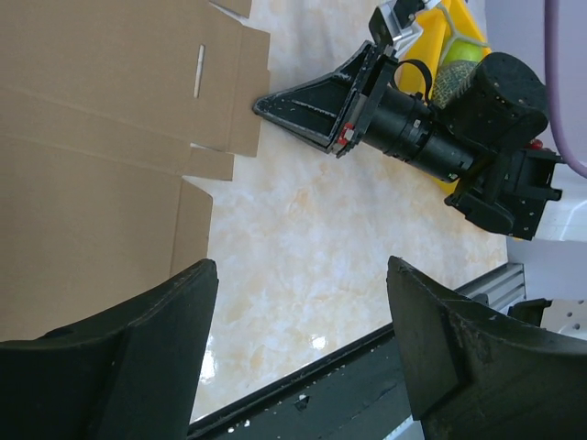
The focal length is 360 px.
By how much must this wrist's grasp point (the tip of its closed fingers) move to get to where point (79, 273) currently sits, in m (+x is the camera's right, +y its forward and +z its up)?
(-0.154, 0.098, -0.018)

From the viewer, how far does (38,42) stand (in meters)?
0.237

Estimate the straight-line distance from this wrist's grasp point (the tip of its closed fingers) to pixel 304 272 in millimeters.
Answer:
237

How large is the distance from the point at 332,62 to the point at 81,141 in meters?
0.289

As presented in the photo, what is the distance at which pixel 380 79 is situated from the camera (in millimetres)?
309

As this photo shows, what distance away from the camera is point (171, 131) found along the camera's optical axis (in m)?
0.294

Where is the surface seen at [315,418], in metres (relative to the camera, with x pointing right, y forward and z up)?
(0.019, 0.380, -0.211)

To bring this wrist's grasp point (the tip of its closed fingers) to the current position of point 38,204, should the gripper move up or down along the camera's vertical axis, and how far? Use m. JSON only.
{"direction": "up", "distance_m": 0.030}

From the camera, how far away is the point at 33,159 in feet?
0.764

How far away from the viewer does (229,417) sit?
319mm

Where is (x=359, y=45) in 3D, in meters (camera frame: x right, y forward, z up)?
(0.078, 0.454, 0.224)

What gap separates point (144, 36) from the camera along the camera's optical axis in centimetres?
28.2

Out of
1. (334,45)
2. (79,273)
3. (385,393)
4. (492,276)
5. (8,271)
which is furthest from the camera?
(492,276)

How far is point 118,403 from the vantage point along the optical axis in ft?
0.233

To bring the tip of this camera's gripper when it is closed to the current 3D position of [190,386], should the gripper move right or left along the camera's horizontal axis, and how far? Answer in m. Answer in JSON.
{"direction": "left", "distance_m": 0.036}

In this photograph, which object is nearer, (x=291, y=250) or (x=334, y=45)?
(x=291, y=250)

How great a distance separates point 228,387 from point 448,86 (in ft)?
1.370

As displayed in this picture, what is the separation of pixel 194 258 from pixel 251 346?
0.103 meters

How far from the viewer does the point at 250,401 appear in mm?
334

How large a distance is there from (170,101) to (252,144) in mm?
84

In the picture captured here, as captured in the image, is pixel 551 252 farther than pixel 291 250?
Yes

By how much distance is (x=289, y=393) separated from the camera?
0.363 metres

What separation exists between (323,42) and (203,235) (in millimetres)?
267

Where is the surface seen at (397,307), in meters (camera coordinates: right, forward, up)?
(0.036, 0.131, -0.032)

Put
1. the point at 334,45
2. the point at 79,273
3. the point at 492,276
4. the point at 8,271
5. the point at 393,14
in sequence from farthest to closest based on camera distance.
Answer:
the point at 492,276 > the point at 334,45 > the point at 393,14 > the point at 79,273 > the point at 8,271

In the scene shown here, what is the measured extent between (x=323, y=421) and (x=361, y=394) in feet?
0.215

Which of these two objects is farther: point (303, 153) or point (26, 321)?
point (303, 153)
